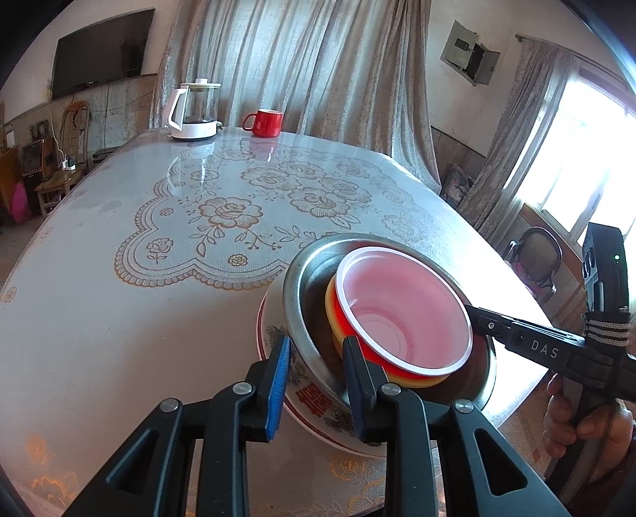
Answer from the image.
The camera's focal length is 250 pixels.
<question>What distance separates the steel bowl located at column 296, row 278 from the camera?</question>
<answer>15 centimetres.</answer>
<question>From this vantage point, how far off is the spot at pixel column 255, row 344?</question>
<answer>19 centimetres.</answer>
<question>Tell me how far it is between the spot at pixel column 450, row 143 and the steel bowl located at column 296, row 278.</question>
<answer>296 centimetres.</answer>
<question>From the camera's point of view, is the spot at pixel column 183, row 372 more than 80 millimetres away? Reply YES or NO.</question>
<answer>YES.</answer>
